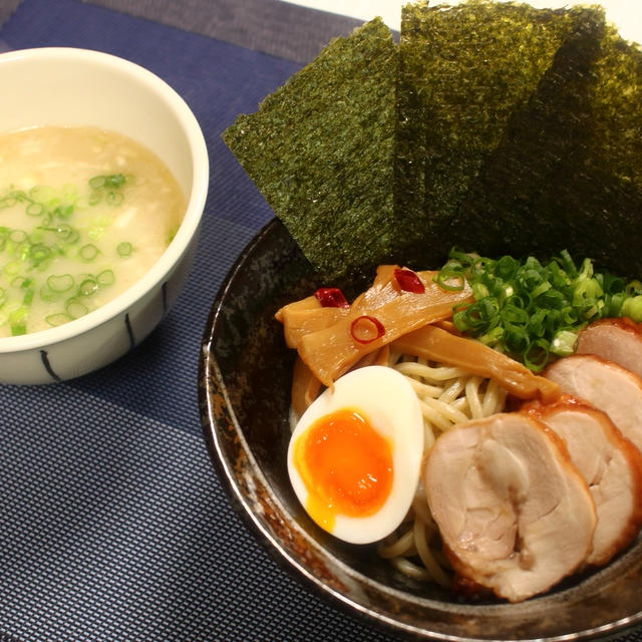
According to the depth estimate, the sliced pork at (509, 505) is 13 in from the camera.
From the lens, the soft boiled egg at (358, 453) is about 14 in away.
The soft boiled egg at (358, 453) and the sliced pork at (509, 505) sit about 2 in from each other.
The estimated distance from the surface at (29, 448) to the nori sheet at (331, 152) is 6 in.
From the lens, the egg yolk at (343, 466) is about 14 in away.
